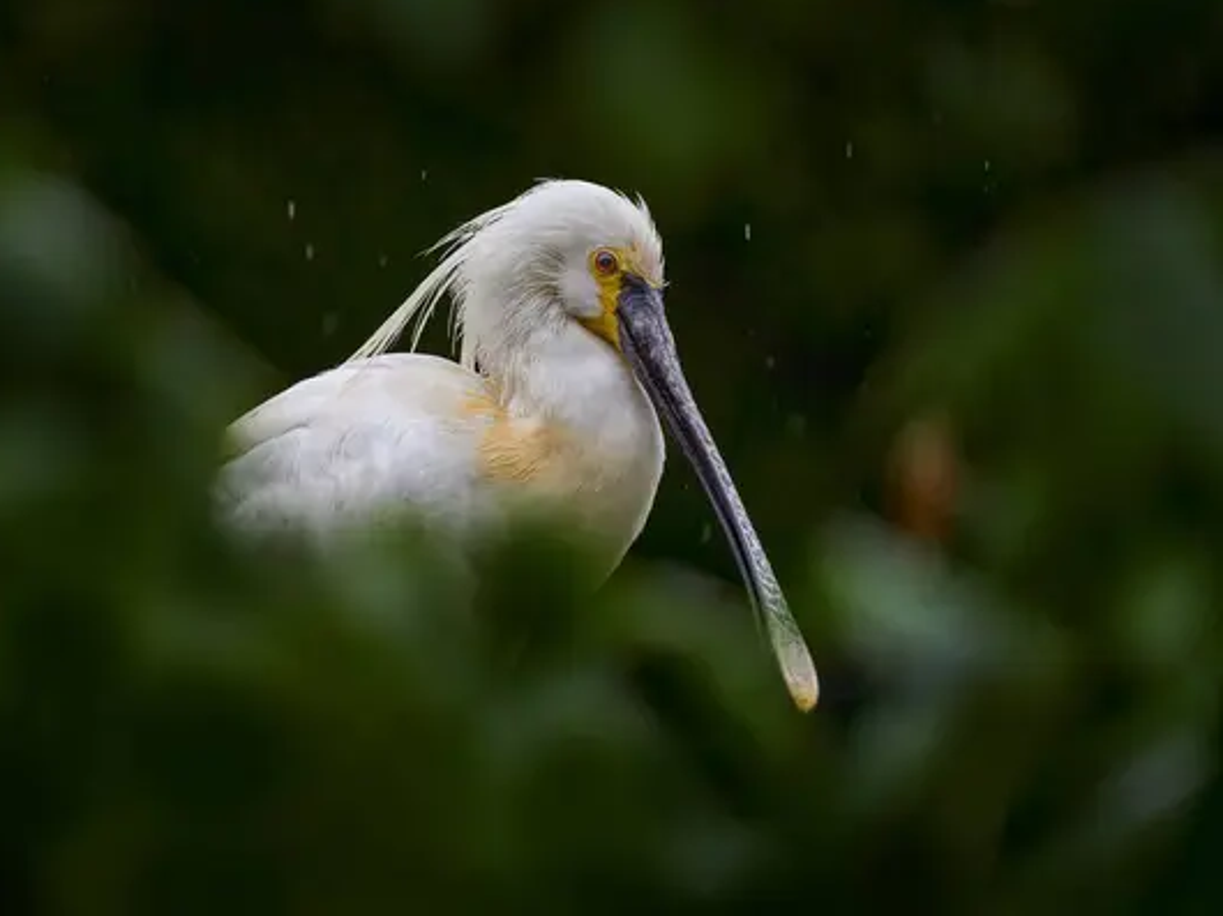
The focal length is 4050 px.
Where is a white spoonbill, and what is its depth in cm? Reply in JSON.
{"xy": [508, 402], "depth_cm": 174.1}
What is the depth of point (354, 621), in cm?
78.7
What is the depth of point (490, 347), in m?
1.76
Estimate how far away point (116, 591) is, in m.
0.79
